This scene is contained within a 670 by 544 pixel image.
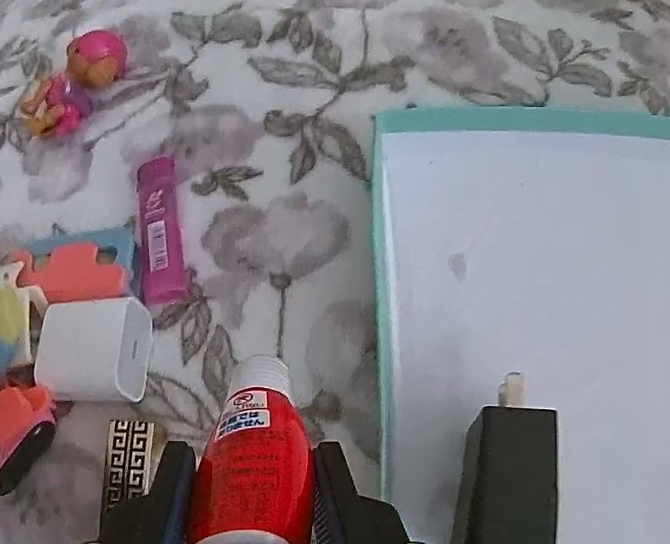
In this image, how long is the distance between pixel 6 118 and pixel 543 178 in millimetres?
343

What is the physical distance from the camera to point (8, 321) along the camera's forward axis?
18.7cm

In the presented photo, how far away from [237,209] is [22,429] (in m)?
0.143

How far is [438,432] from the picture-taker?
194 mm

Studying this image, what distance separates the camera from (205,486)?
99 mm

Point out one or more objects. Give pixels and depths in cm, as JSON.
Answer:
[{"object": "white charger", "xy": [93, 351], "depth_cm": 19.6}, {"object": "floral blanket", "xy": [306, 195], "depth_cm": 25.4}, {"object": "teal-rimmed tray", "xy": [381, 263], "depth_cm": 20.3}, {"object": "magenta tube", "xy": [162, 231], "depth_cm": 24.0}]

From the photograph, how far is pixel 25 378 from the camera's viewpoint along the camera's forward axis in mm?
205

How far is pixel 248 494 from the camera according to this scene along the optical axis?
9.5cm

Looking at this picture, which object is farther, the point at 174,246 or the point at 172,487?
the point at 174,246

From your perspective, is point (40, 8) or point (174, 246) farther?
point (40, 8)

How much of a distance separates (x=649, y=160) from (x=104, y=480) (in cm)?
30.3

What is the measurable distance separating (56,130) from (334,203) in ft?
0.600

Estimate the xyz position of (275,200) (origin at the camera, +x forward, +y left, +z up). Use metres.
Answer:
(0.254, 0.028, 0.035)

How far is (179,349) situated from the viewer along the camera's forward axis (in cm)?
22.3

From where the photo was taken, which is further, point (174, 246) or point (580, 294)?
point (174, 246)

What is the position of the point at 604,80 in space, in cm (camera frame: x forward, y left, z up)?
(27.7, -16.7, 11.7)

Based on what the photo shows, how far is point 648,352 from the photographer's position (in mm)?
200

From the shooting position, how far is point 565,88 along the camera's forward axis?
0.904 ft
